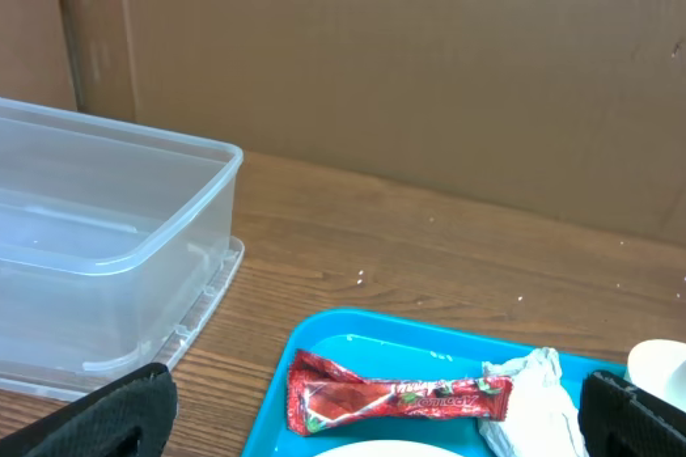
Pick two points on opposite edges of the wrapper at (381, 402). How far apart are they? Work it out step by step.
True size ≈ 13.3 cm
Edge pixels: (289, 391), (504, 418)
Size in the image = √((504 - 289)² + (418 - 391)²) = 217 px
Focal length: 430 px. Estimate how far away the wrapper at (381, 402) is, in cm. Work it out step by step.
Distance = focal length · true size / size in the image = 430 · 13.3 / 217 = 26.4 cm
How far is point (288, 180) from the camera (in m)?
0.560
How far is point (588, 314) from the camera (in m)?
0.421
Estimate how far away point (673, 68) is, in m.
0.503
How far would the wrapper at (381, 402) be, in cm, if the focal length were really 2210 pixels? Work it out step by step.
Distance = focal length · true size / size in the image = 2210 · 13.3 / 217 = 135.5 cm
